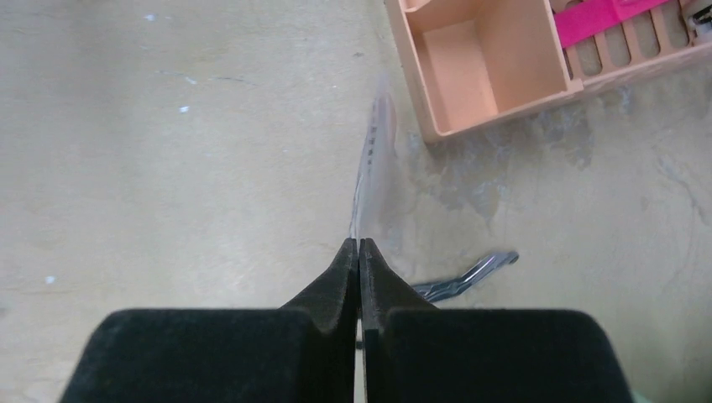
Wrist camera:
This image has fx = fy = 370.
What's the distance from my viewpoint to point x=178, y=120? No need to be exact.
27 cm.
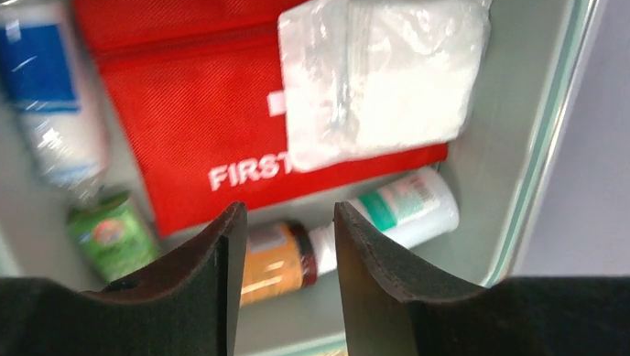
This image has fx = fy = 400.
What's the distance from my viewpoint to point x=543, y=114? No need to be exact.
19 cm.
